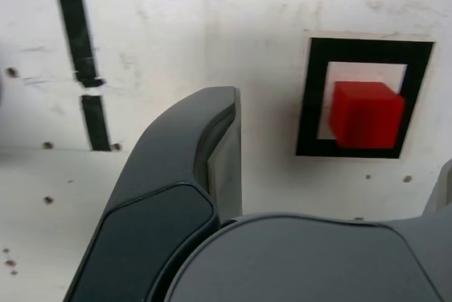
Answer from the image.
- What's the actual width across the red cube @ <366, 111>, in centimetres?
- 5.1 cm
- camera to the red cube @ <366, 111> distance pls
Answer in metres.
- 0.224 m
